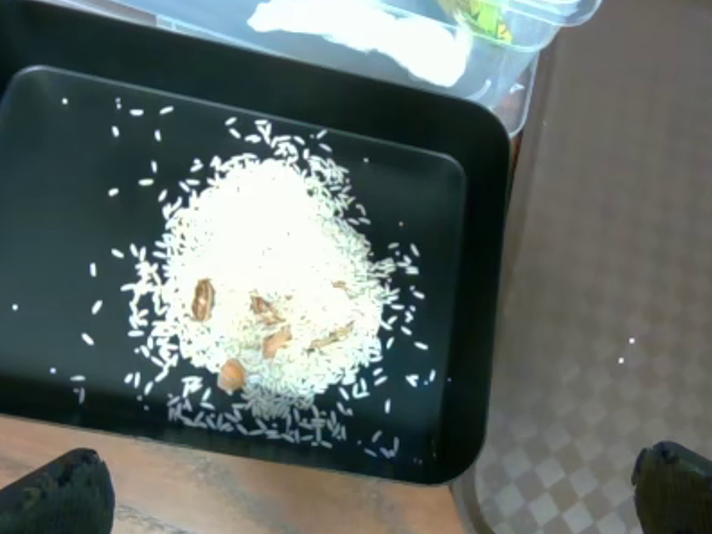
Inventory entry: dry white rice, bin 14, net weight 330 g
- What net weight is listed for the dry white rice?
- The listed net weight is 330 g.
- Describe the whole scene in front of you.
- A black tray with a pile of white, rice-like grains sits on a wooden-looking surface, and some brown pieces lie among the grains. Clear plastic containers are at the top, and a grey-brown area with a checkered pattern is on the right. Dark gripper tips show at the two lower corners.
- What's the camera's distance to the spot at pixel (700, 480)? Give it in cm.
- 8 centimetres.
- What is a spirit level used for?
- A spirit level is used to check whether a surface is perfectly horizontal or vertical.
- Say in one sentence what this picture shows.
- A black tray holds a heap of white rice-like grains with a few brown pieces mixed in, with clear plastic containers beside it.
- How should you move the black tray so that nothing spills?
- Keep it level and move slowly.
